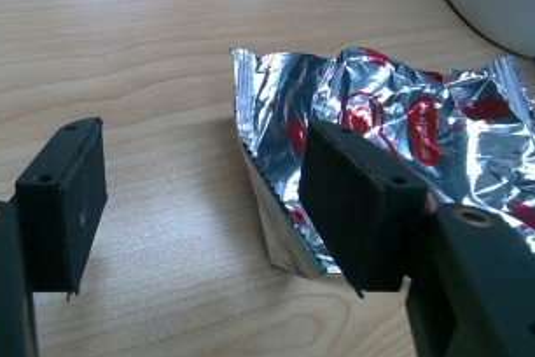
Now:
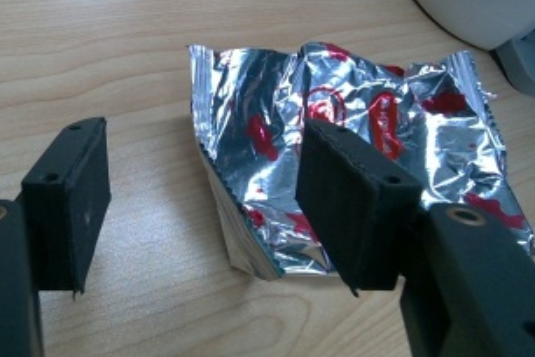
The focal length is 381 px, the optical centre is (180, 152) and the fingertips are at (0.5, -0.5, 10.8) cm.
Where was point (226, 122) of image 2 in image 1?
[267, 123]
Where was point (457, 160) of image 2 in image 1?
[500, 167]
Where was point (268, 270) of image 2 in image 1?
[310, 268]
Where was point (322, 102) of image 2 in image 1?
[361, 106]
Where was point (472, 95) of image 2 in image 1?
[517, 101]
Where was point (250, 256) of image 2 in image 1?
[292, 254]
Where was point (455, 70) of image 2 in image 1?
[498, 76]
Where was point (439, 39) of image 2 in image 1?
[479, 46]
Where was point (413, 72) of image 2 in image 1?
[453, 78]
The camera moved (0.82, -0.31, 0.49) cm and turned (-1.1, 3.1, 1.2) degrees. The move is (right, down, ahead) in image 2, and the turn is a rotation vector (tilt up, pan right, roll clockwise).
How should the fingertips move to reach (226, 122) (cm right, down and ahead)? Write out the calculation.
Match in image 1: (267, 123)
Lens distortion: small
Corrected for the turn = (267, 123) rotated by (1.1, -3.1, -1.2) degrees = (245, 114)
Shift in x = 245 - 226 = 19 px
Pixels from centre = 245 - 180 = 65 px
Depth = (focal length * move right - pixels from centre * move ahead) / shift = (381 * 0.82 - 65 * 0.49) / 19 = (312.42 - 31.85) / 19 = 280.57 / 19 = 14.8 cm
Right of the camera = (x - centre x) * depth / focal length = (226 - 180) * 14.8 / 381 = 1.8 cm
Down from the camera = (y - centre y) * depth / focal length = (122 - 152) * 14.8 / 381 = -1.2 cm
Offset = (right, down, depth) - fingertips = (1.8, -1.2, 14.8) - (0.5, -0.5, 10.8) = (1.3, -0.7, 4.0) cm
Between the fingers? no
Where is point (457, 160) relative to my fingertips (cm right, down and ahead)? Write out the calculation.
Match in image 1: (500, 167)
Lens distortion: small
Corrected for the turn = (500, 167) rotated by (1.1, -3.1, -1.2) degrees = (466, 153)
Shift in x = 466 - 457 = 9 px, too small to triangulate
Depth by eye ≈ 17.0 cm
Right of the camera ≈ 12.5 cm
Down from the camera ≈ 0.3 cm
Offset = (right, down, depth) - fingertips = (12.5, 0.3, 17.0) - (0.5, -0.5, 10.8) = (12.0, 0.8, 6.2) cm
Between the fingers? no
